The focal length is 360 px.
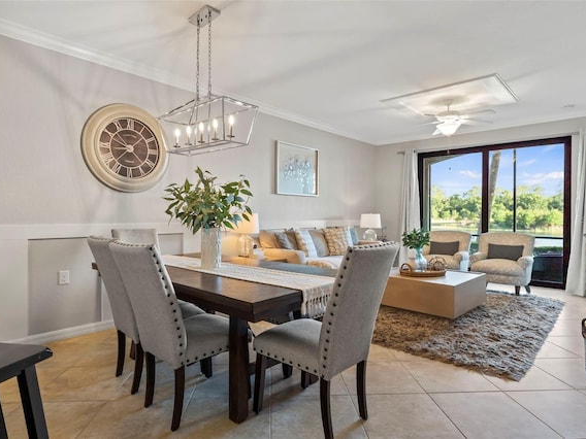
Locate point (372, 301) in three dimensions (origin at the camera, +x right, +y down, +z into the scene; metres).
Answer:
(0.39, 0.41, 1.76)

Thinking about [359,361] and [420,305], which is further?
[420,305]

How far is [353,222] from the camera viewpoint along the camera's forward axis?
654 centimetres

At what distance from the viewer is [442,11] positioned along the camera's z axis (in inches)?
101

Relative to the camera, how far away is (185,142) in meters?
3.85

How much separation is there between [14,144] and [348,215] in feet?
16.0

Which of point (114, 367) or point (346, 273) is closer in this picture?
point (346, 273)

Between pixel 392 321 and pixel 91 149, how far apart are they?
3266mm

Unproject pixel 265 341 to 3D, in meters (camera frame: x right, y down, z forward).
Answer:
(-0.15, 0.65, 1.88)

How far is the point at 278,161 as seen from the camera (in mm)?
4950

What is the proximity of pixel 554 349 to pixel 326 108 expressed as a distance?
12.0 ft

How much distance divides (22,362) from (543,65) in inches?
175

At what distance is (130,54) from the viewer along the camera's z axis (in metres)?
3.22

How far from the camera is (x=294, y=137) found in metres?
5.27

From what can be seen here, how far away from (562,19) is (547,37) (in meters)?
0.27

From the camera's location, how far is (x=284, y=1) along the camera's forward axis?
7.98 ft

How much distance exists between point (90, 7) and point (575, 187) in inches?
241

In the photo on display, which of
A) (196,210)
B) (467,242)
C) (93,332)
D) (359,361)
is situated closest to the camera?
(359,361)

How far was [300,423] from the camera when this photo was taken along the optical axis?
6.14 feet

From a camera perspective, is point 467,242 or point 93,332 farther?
point 467,242

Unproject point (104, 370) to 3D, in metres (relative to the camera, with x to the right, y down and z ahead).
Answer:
(-1.31, 1.05, 2.45)

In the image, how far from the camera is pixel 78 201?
312cm

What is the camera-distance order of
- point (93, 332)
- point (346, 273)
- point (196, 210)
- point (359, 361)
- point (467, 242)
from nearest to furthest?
point (346, 273) < point (359, 361) < point (196, 210) < point (93, 332) < point (467, 242)
